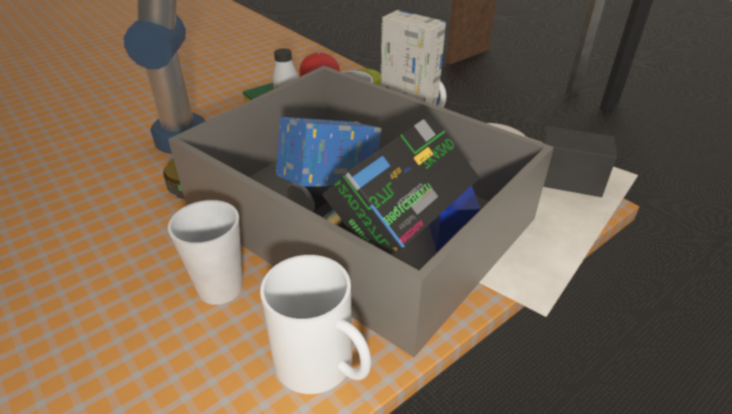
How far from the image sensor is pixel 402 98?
30.59 inches

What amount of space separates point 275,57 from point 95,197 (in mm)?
361

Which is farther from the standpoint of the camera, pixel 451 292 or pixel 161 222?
pixel 161 222

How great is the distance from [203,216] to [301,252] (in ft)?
0.404

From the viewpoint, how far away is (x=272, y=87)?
1009 mm

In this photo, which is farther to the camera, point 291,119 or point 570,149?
point 570,149

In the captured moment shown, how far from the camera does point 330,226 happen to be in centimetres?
54.5

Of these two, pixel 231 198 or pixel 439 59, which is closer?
pixel 231 198

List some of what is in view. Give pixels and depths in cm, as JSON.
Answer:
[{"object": "box", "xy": [412, 55], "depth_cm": 83.6}, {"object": "cup", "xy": [211, 257], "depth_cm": 56.2}]

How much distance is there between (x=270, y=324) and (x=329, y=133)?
0.258 meters

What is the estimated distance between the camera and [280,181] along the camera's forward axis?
2.647 ft

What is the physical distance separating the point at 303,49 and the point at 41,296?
31.79 inches

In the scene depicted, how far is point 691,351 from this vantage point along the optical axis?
1.567 m

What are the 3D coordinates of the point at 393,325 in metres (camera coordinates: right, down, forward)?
(0.029, 0.127, 0.555)

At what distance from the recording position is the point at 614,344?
1586 millimetres

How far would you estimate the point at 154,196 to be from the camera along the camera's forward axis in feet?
2.576

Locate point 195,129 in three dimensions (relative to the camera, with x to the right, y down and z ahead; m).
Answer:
(-0.229, -0.104, 0.700)

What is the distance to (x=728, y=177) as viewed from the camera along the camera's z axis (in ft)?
7.463
